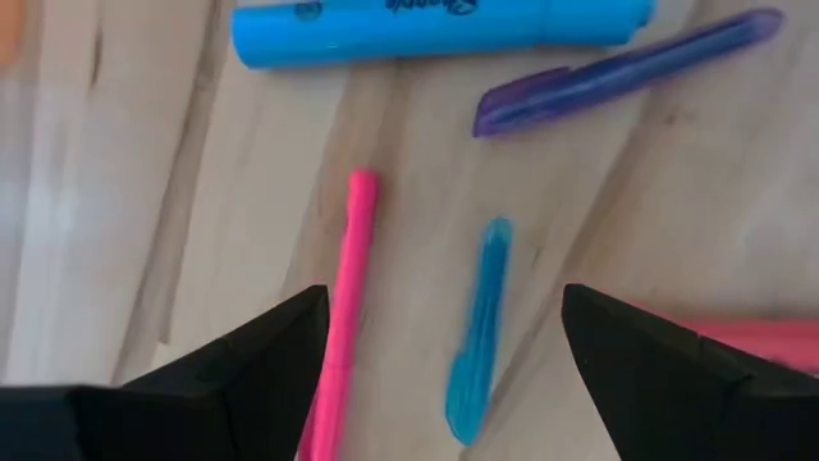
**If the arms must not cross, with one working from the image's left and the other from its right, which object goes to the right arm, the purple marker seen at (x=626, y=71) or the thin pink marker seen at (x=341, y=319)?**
The purple marker

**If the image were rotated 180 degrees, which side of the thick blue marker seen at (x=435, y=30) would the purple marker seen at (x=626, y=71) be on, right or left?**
Left

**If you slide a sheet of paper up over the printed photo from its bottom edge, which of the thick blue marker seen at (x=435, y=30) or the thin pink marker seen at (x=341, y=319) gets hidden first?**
The thin pink marker

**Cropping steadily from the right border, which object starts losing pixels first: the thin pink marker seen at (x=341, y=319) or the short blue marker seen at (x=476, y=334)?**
The short blue marker

